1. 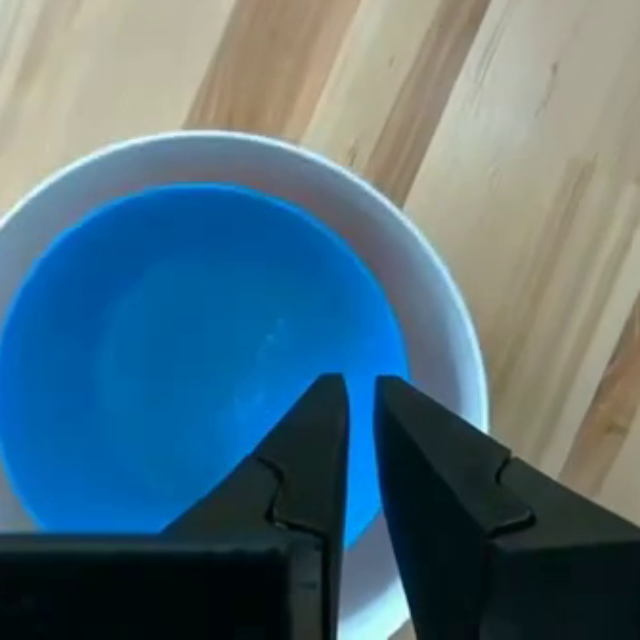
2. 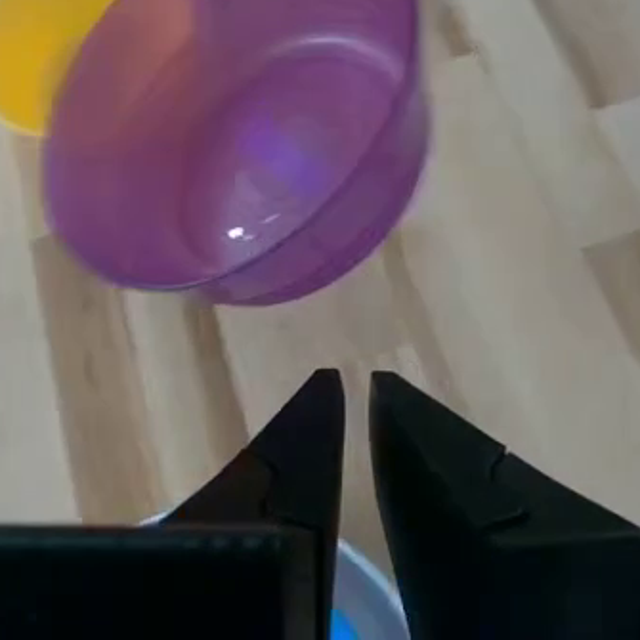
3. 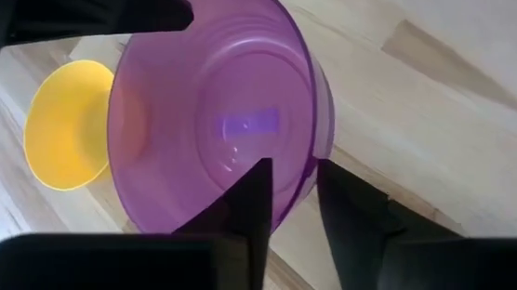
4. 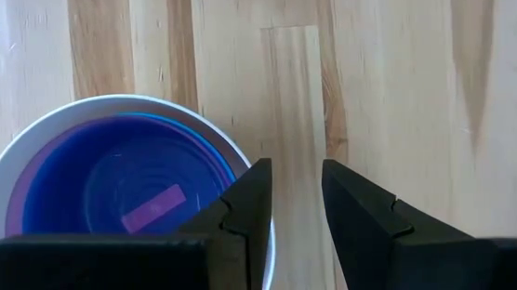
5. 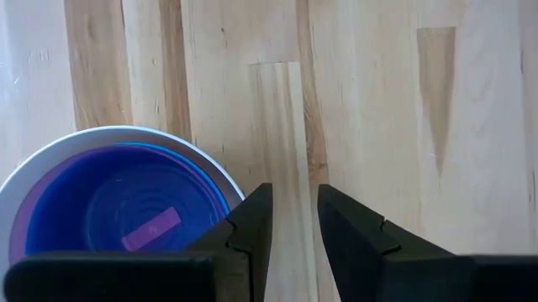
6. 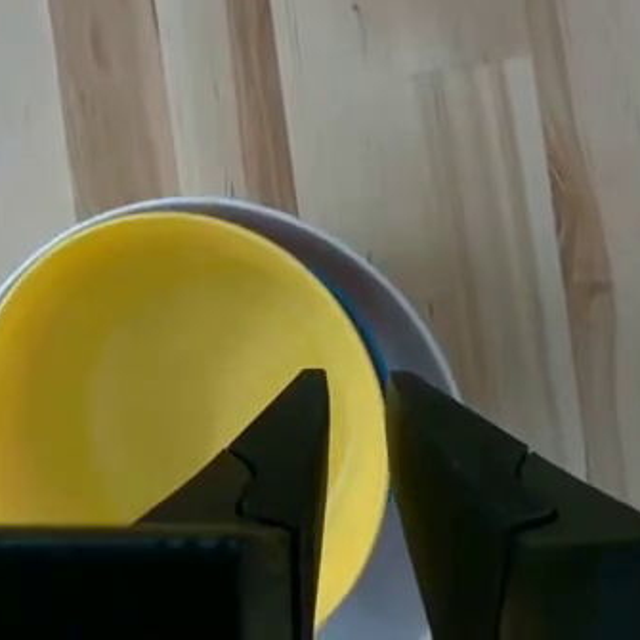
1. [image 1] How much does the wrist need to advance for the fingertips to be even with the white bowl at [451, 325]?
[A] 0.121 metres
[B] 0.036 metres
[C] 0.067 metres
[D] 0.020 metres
[C] 0.067 metres
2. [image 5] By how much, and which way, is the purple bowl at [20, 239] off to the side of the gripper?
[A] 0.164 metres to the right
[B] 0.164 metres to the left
[B] 0.164 metres to the left
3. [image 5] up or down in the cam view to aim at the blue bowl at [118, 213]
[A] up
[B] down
[B] down
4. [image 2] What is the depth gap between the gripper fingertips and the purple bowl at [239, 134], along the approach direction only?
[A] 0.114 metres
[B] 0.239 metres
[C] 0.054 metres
[A] 0.114 metres
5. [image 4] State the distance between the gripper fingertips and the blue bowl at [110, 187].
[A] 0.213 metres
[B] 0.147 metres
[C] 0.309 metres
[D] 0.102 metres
[B] 0.147 metres
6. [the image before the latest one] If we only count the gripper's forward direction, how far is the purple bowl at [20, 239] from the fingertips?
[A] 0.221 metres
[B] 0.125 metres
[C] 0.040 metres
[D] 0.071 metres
[C] 0.040 metres
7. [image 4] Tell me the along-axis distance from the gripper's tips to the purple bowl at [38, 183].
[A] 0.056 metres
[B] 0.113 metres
[A] 0.056 metres
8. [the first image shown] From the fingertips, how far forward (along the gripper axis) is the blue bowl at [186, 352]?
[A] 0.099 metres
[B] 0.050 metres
[A] 0.099 metres
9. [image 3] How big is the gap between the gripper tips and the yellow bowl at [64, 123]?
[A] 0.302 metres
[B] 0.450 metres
[A] 0.302 metres
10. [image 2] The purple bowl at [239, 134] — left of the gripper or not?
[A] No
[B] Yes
[B] Yes
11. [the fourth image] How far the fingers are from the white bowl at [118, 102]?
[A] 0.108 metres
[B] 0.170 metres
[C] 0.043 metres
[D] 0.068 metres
[A] 0.108 metres
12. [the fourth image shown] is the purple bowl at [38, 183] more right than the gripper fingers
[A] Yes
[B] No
[B] No
